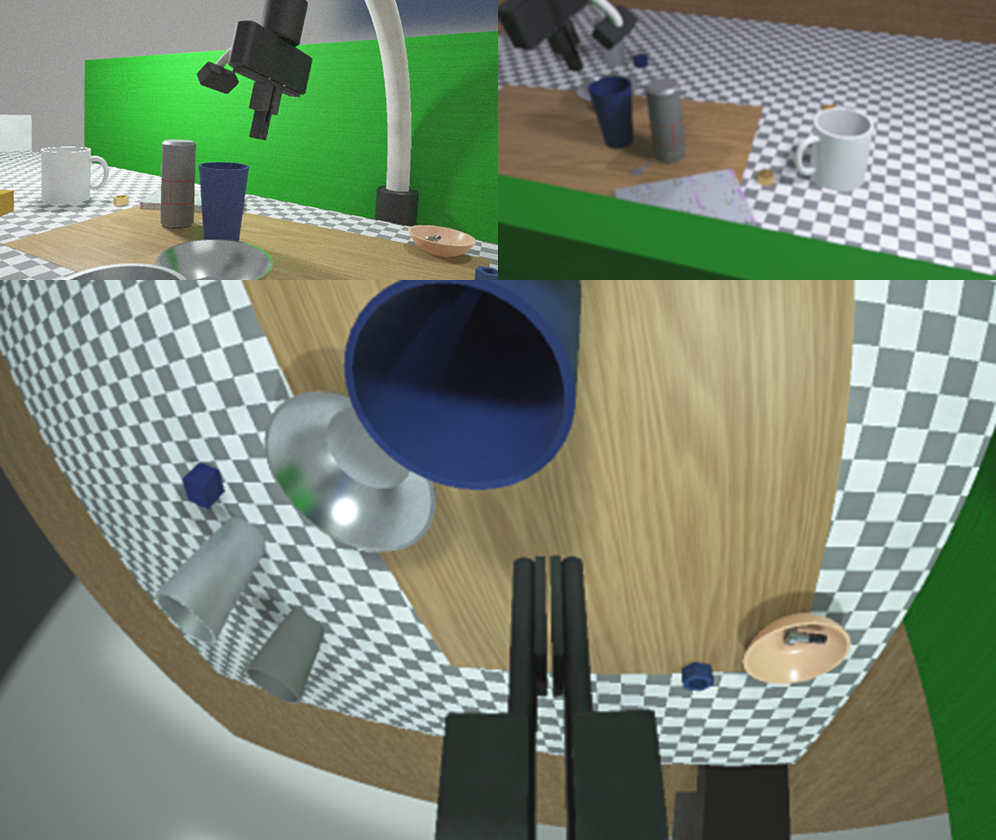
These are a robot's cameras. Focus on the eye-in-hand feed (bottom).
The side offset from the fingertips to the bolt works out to 194 mm right.
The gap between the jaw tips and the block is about 346 mm.
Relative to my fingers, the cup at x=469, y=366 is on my left.
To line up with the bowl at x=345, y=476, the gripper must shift left.
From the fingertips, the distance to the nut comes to 309 mm.
